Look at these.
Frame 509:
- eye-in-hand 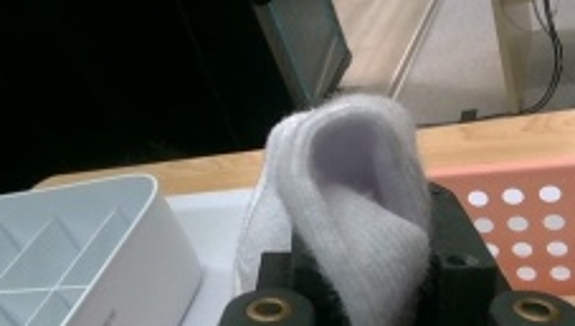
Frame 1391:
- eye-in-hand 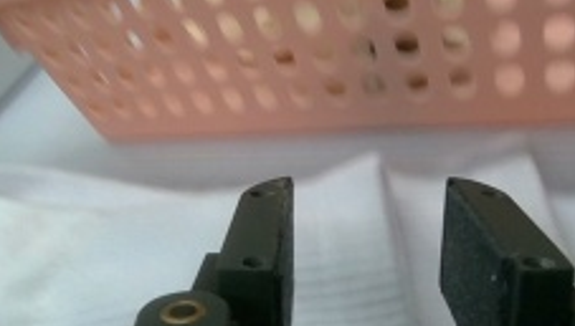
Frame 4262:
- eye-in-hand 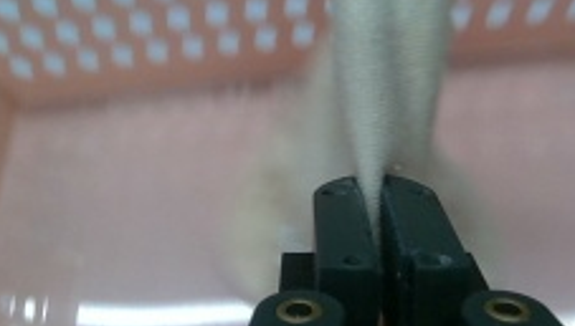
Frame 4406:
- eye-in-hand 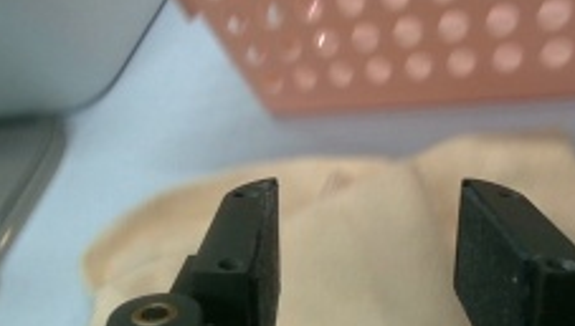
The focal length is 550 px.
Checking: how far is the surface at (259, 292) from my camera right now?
I'd estimate 7.6 centimeters.
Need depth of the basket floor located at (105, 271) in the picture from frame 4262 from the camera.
Depth: 21.1 centimeters.
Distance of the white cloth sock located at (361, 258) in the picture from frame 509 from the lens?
It's roughly 7.9 centimeters from the lens.
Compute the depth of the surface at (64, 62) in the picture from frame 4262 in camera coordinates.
About 23.3 centimeters.
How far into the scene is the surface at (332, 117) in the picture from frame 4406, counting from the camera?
22.9 centimeters or so.
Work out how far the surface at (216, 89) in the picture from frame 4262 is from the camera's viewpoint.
It's roughly 24.0 centimeters from the lens.
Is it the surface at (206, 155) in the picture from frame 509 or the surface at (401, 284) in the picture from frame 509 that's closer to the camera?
The surface at (401, 284) in the picture from frame 509 is closest.
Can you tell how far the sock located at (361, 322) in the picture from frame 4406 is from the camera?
Roughly 14.9 centimeters.
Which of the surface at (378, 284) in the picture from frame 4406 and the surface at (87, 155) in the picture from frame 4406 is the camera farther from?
I think the surface at (87, 155) in the picture from frame 4406.
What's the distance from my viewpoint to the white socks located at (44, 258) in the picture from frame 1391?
The depth is 20.2 centimeters.
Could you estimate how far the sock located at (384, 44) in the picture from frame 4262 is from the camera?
The depth is 12.7 centimeters.
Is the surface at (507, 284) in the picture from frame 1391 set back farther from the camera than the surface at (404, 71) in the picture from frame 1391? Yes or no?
no
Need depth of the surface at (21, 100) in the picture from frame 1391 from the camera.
I'd estimate 35.4 centimeters.
